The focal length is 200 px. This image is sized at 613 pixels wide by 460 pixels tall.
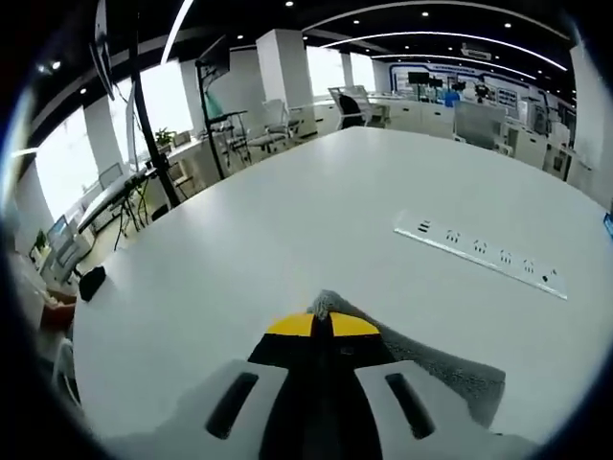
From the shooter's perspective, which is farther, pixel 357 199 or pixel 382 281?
pixel 357 199

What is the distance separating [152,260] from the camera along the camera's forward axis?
26.6 centimetres

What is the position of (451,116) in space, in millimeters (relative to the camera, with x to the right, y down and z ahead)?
(1440, -1149, 1589)

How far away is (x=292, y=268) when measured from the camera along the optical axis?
225 millimetres

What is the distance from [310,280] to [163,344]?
0.190 m

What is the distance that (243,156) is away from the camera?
9.520 feet

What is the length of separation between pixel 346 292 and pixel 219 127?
7.425ft

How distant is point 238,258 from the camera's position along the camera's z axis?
0.817 feet

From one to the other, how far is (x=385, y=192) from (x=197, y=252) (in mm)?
321

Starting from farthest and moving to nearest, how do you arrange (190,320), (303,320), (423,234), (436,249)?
1. (423,234)
2. (436,249)
3. (190,320)
4. (303,320)

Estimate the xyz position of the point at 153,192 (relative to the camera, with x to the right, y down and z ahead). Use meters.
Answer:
(-1.827, -0.357, 1.715)

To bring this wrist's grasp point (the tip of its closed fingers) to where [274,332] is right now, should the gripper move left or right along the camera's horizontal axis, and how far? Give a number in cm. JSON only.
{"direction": "left", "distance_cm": 3.2}

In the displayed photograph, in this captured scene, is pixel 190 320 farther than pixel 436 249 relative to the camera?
No

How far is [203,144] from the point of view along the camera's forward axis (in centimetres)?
163.1

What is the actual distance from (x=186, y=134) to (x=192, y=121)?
1732 mm

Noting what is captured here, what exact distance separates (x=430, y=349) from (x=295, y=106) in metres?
4.331

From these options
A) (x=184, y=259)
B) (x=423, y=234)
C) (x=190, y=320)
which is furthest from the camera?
(x=184, y=259)

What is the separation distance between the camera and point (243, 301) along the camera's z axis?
0.636 feet

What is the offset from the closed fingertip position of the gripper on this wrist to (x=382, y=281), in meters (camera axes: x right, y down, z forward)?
(0.056, 0.003, 0.065)

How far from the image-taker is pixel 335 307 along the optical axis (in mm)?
175

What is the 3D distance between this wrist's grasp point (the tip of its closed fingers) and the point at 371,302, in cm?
6.5

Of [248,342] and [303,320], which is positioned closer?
[303,320]

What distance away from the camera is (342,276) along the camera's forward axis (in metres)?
0.206

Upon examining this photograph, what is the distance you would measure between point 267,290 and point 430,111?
2.461 m

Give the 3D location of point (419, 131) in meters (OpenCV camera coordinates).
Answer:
(1.192, -1.076, 1.980)

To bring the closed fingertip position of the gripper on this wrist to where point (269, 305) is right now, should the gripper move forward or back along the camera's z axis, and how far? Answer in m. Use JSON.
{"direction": "forward", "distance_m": 0.060}

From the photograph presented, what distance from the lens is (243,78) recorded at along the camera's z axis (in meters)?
3.469
